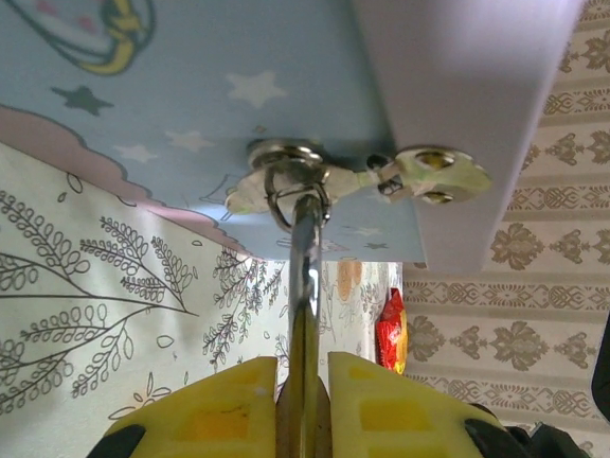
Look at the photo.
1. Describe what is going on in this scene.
A gripper with yellow fingers is close to a pastel box, with a shiny metal rod running from between its fingers to the hardware on the box. Around the box are a pale surface printed with leafy branches and a beige surface with ornate bands. A small red and yellow packet is in the background.
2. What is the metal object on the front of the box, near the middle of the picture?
It is a metal clasp with a ring on it.
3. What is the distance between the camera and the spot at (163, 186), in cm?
7.8 centimeters
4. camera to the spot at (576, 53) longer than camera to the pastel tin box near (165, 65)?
yes
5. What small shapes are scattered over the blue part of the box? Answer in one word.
Stars
